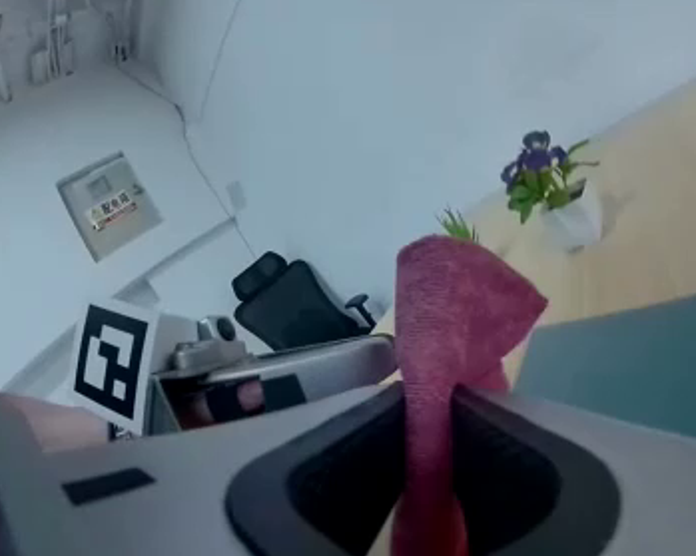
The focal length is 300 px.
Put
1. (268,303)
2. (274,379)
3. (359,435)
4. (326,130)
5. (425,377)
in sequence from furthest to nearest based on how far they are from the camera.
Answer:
(268,303), (326,130), (274,379), (425,377), (359,435)

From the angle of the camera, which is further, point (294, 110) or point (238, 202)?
point (238, 202)

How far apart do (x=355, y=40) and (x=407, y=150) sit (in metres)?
0.47

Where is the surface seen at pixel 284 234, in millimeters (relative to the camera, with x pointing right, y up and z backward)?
(-436, 289, -2052)

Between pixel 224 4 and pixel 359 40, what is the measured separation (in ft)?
3.08

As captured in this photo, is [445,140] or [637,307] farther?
[445,140]

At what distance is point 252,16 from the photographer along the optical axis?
45.15 inches

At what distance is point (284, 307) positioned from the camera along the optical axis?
76.46 inches

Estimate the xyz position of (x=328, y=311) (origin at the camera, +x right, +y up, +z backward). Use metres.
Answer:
(-0.130, -0.218, -1.973)

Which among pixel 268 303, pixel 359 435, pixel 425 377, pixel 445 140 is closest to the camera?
pixel 359 435

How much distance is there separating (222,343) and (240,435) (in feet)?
0.47

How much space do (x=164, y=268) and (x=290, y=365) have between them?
2.09m

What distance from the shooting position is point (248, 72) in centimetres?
138.2

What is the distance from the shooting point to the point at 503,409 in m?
0.08

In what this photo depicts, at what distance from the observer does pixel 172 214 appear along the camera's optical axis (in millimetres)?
1971

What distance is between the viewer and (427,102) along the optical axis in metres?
0.91

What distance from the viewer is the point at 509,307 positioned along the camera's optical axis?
0.360 ft

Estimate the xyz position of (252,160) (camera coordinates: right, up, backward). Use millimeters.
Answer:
(-616, 706, -1794)

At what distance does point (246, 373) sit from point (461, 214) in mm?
999

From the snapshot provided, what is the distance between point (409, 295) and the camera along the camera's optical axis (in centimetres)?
11.4

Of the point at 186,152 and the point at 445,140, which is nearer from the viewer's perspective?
the point at 445,140

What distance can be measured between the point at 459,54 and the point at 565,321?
0.91 meters

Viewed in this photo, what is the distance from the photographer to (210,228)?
2086 mm
